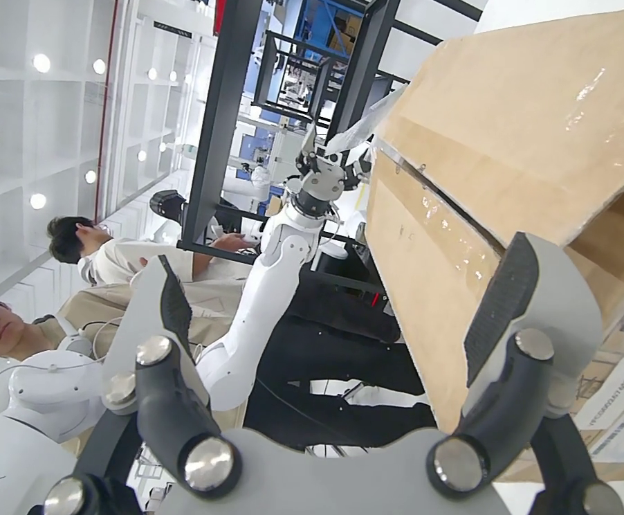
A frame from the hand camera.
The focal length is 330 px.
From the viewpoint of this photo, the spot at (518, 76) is 7 in away.
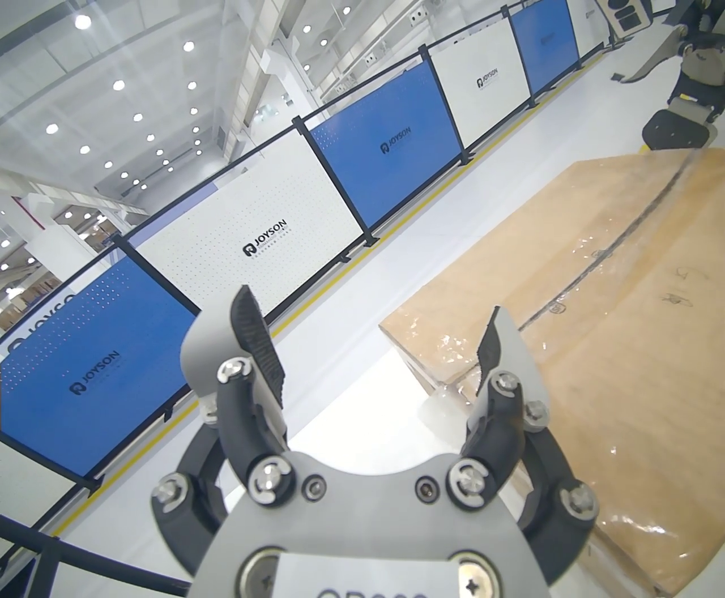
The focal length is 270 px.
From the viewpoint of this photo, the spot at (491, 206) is 73 in away.
